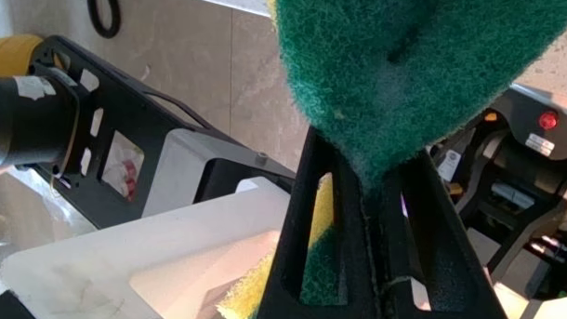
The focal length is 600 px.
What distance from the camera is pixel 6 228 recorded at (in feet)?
10.53

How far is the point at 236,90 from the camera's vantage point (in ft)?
5.73

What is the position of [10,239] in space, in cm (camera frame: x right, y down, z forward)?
(-142.2, 41.4, 317.0)

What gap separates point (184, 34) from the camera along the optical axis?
72.14 inches

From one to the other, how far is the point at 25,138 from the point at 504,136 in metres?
0.79

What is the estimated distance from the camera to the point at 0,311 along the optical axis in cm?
27.6

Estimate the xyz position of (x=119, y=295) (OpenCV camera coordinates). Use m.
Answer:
(-0.082, 0.068, 0.304)

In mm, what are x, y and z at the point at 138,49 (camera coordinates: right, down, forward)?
(-486, -367, 2009)

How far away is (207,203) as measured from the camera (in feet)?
1.40

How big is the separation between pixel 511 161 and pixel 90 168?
0.72m

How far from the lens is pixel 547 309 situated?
1.04m

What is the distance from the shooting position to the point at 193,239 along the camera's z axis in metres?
0.37

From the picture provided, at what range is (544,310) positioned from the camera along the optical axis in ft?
3.45

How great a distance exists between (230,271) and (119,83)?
10.46 inches

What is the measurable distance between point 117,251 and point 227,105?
4.835 ft

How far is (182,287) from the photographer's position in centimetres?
36.7
